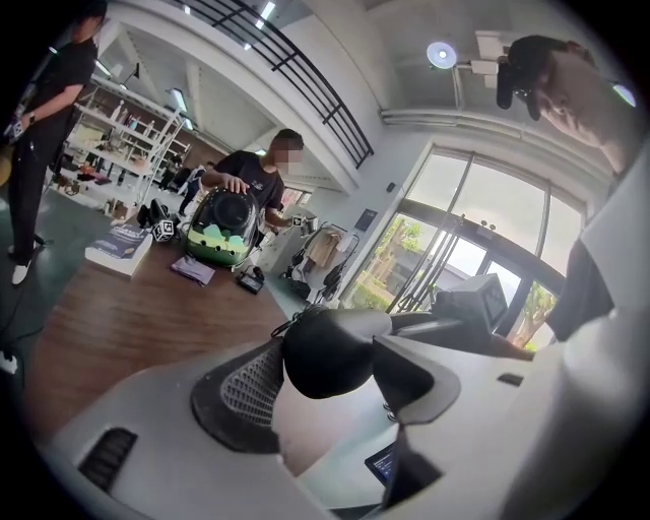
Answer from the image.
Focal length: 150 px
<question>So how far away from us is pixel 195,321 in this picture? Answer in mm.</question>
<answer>357 mm</answer>
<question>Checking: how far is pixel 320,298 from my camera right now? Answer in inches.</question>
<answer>104.3 in</answer>
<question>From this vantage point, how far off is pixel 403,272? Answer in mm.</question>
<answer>2557 mm</answer>
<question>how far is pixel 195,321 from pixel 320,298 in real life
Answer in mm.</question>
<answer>2354 mm</answer>
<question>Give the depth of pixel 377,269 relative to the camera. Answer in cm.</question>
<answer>286.3 cm</answer>
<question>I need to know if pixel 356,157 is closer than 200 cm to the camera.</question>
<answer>no</answer>
